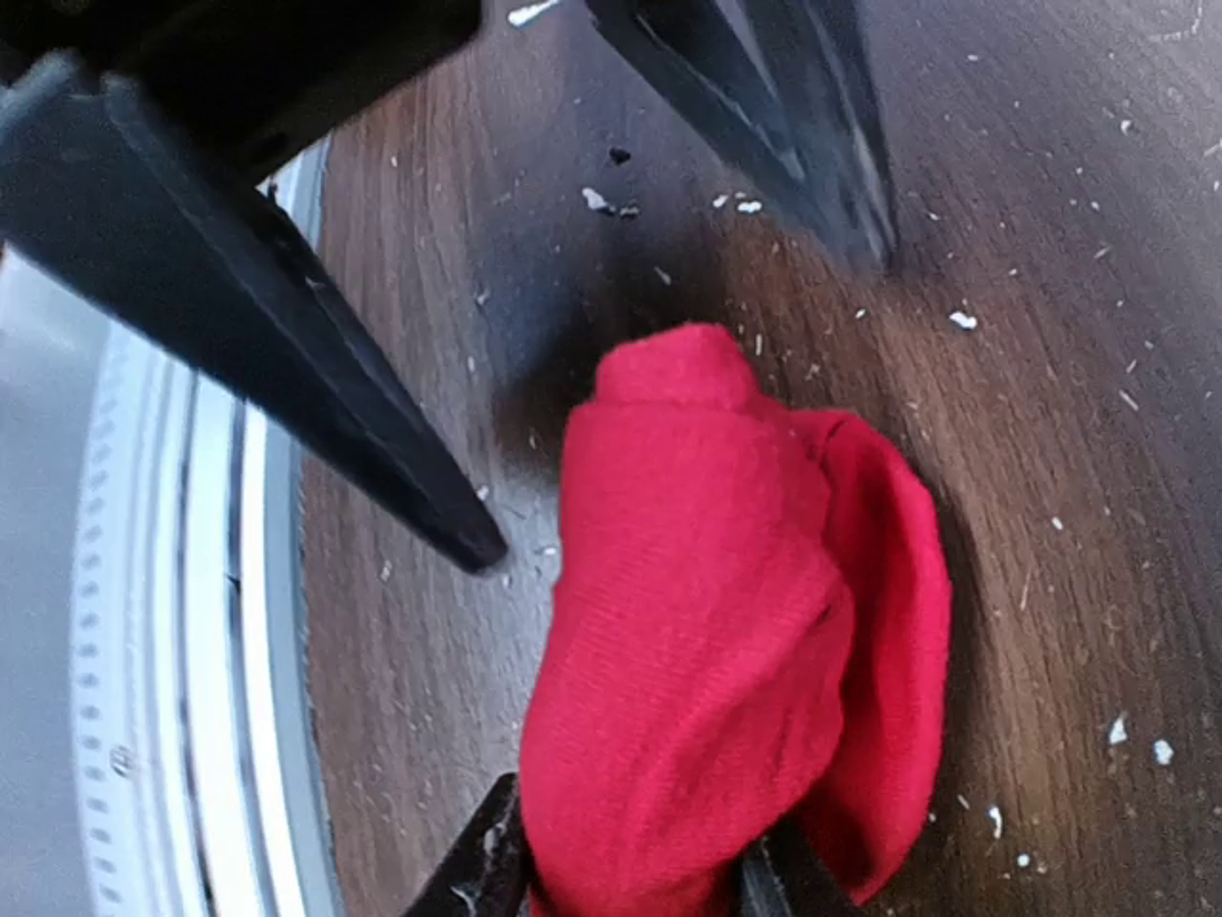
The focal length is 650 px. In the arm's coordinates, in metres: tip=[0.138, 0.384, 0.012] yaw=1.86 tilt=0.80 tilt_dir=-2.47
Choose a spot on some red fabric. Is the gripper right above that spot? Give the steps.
Red fabric: pixel (745, 673)
Where the gripper would land: (630, 802)
Error right in the image: about 0.024 m
Error up in the image: about 0.021 m
Image right, in the arm's axes = (cos(yaw), sin(yaw)) = (cos(1.86), sin(1.86)) = (-0.285, 0.958)
Image up, in the arm's axes = (-sin(yaw), cos(yaw)) = (-0.958, -0.285)
Move = error right * image right + error up * image up = 0.024 * (-0.285, 0.958) + 0.021 * (-0.958, -0.285) = (-0.027, 0.017) m
Goal = tip + move = (0.138, 0.384) + (-0.027, 0.017) = (0.111, 0.401) m
Length of the move = sqrt((-0.027)^2 + 0.017^2) = 0.032 m
Lined up (within 0.02 m)? 0.032 >= 0.02, so no
